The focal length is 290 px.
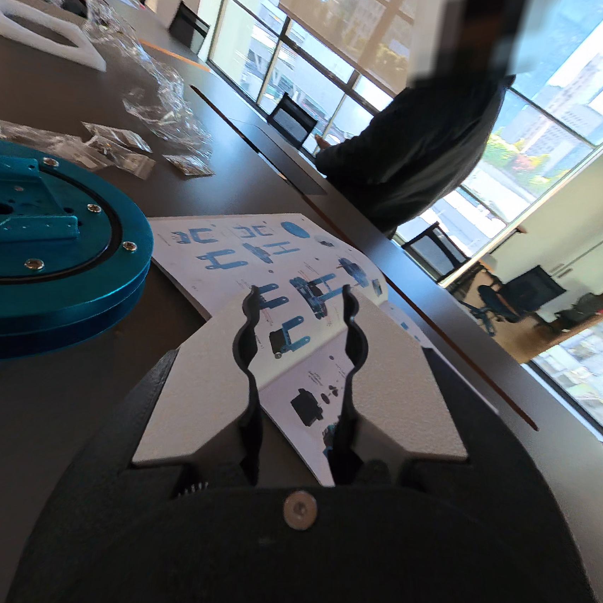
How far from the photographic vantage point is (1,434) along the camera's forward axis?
135 mm

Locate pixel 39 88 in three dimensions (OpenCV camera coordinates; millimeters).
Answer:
(-302, -245, 345)

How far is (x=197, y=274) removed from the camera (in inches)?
9.79

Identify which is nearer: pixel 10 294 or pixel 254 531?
pixel 254 531

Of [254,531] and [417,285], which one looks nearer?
[254,531]

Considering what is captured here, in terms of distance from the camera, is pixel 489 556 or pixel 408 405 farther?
pixel 408 405

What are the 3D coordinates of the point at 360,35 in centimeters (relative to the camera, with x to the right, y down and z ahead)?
(65.6, -289.8, 322.7)

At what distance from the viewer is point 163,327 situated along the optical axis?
21.6 centimetres

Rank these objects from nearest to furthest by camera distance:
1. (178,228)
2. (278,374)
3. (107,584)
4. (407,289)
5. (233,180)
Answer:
1. (107,584)
2. (278,374)
3. (178,228)
4. (233,180)
5. (407,289)

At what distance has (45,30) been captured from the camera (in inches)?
17.88

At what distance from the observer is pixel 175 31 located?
110.01 inches

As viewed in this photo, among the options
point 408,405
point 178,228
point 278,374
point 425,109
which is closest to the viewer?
point 408,405

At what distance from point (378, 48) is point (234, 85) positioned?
2240 millimetres

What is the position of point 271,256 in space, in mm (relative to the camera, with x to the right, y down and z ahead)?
(-33, -50, 325)

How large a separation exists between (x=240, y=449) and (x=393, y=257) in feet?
1.808

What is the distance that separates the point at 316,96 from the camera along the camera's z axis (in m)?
3.730

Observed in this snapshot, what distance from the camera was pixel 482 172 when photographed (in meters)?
2.916

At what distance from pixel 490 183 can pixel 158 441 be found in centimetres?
364.2

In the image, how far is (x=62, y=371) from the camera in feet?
0.539

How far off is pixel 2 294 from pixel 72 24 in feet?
2.055

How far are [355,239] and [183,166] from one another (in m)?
0.302

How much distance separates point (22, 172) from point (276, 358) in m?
0.183

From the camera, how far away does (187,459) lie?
2.42 inches
